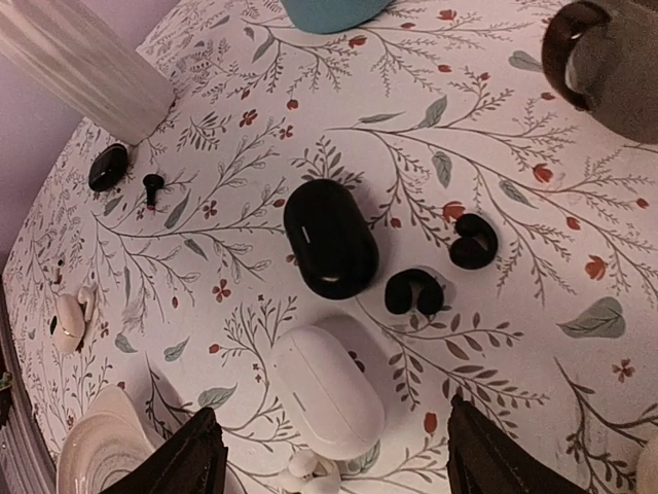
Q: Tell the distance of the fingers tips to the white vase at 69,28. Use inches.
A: Roughly 13.2 inches
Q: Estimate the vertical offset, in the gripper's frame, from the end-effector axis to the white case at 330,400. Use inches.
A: Down 1.2 inches
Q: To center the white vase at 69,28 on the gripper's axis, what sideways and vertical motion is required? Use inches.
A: Left 8.5 inches, up 6.6 inches
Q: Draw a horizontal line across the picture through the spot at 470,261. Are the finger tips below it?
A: Yes
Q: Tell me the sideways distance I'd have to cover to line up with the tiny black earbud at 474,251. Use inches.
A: Right 2.5 inches
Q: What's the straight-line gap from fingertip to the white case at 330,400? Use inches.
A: Roughly 1.8 inches
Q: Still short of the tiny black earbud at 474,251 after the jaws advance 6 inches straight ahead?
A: No
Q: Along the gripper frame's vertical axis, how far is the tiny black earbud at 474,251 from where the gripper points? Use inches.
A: Up 0.8 inches
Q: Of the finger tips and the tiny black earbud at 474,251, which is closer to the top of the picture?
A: The tiny black earbud at 474,251
